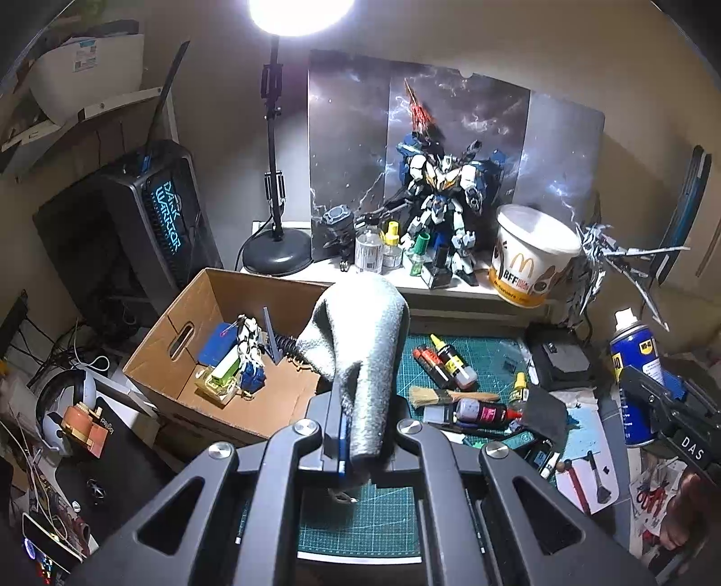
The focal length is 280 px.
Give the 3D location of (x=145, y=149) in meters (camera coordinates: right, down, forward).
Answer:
(-0.354, -0.252, 0.305)

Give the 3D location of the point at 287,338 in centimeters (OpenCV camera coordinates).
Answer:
(-14.3, 7.2, 53.7)

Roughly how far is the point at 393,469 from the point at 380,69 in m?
0.552

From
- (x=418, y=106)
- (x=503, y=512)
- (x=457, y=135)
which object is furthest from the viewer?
(x=457, y=135)

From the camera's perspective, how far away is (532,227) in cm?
47.1

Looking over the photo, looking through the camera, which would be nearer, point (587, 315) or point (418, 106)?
point (418, 106)

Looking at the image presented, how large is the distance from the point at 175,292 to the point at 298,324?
253 mm

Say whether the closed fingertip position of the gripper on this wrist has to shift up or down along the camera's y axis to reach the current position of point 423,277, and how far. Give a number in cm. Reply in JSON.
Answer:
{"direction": "up", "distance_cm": 7.9}

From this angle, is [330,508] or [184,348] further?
[184,348]

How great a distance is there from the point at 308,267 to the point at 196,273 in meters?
0.235

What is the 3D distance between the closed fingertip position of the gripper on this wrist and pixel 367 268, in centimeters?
36.9

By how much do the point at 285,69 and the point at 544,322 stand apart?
2.537 feet

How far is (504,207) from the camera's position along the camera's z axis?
17.78 inches

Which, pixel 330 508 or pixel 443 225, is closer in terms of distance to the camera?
pixel 330 508

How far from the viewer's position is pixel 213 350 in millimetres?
517

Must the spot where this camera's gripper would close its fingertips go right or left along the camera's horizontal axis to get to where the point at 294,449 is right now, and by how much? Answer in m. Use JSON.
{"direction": "left", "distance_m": 0.018}

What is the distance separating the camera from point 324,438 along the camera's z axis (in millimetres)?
75

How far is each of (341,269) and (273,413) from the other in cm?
28.7

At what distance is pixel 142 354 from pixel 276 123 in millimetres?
487

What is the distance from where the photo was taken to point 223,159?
0.494 meters

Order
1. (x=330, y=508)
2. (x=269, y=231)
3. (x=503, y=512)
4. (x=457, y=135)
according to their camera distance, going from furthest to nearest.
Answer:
1. (x=269, y=231)
2. (x=457, y=135)
3. (x=330, y=508)
4. (x=503, y=512)

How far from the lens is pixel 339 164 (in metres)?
0.440

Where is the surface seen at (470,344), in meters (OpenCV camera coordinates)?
(0.245, 0.092, 0.580)

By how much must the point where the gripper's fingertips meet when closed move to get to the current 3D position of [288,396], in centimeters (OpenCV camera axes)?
(-12.8, 13.3, 34.1)

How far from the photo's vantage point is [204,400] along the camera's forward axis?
1.453ft

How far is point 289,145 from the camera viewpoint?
1.615 feet

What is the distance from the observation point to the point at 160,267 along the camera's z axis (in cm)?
39.5
